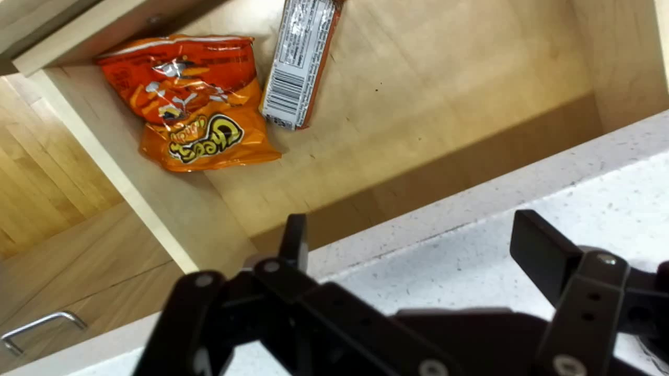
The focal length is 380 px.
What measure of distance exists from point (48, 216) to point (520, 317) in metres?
1.54

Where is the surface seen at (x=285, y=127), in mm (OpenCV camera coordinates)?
(-44, -52, 326)

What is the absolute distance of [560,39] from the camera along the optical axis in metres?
0.29

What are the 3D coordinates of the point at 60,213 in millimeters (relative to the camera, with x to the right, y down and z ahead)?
(-905, 84, 1258)

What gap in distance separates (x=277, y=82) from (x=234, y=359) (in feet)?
0.68

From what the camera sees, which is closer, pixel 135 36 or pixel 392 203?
pixel 135 36

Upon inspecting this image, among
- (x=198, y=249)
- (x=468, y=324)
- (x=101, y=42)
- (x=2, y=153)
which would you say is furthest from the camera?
(x=2, y=153)

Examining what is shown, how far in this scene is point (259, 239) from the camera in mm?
390

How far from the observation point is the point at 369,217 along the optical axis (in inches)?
14.45

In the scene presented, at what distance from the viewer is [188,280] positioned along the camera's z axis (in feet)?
0.35

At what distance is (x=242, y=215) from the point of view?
38.0 cm

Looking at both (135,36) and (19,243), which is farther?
(19,243)

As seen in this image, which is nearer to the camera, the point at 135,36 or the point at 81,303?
the point at 135,36

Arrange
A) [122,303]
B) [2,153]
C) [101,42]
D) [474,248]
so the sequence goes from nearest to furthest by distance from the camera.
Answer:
1. [474,248]
2. [101,42]
3. [122,303]
4. [2,153]

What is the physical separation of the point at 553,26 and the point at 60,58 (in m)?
0.35

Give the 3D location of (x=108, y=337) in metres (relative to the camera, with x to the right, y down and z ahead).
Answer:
(-0.167, 0.109, 0.281)

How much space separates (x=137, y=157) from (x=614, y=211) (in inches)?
12.29

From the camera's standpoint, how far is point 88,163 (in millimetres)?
1176

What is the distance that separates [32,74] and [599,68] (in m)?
0.39

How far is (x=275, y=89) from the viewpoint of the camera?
306mm

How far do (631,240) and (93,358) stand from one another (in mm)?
342

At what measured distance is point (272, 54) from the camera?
1.029 ft

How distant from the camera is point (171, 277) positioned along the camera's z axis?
0.41 m
